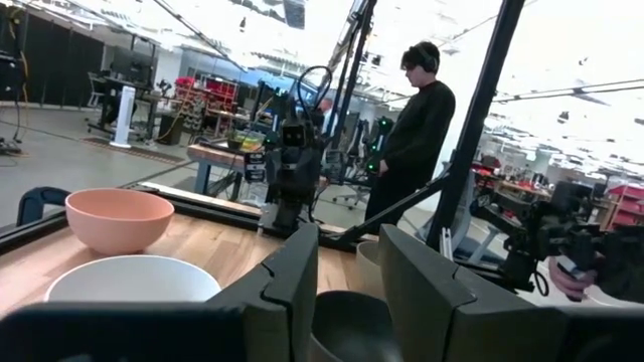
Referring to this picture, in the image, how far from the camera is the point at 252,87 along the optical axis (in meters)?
5.23

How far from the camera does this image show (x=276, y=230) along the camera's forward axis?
0.75 metres

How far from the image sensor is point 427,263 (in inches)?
3.03

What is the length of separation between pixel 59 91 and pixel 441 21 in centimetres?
554.6

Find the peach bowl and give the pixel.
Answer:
[119, 218]

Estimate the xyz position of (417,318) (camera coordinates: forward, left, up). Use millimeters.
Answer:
(76, -22, -31)

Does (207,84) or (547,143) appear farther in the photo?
(207,84)

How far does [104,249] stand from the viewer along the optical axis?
0.48 meters

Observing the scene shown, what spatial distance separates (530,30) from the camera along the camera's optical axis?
152.60 inches

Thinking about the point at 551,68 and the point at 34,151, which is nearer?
the point at 34,151

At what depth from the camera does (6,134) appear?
3885mm

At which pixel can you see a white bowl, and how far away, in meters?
(131,280), 0.368 meters

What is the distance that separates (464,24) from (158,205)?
4.74m

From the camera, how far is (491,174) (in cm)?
471.5

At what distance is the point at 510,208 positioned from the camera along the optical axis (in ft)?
2.81

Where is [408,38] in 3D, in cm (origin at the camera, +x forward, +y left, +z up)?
(453.5, -117.1, 203.2)

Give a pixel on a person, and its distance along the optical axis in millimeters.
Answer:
(418, 131), 1630 millimeters

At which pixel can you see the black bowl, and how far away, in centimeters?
(351, 322), 42.5 centimeters

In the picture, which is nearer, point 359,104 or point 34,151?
point 34,151

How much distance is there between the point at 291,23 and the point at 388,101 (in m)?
1.85

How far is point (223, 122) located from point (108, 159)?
171.2 cm
